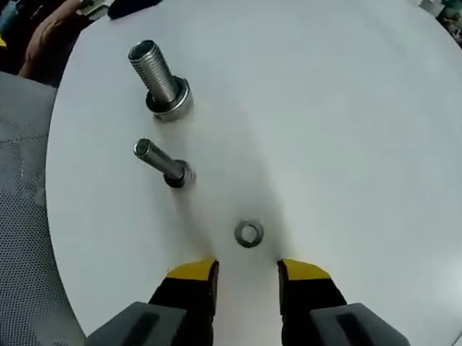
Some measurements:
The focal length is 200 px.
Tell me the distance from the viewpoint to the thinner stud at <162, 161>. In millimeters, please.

The camera is 91 mm from the thinner stud at <162, 161>.

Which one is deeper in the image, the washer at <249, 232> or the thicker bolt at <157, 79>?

The washer is the farther one.

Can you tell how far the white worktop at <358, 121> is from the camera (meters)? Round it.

It's roughly 0.15 m from the lens.

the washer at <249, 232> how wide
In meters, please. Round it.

0.02 m, roughly.

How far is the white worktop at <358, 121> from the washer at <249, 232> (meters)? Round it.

Looks like 0.13 m.

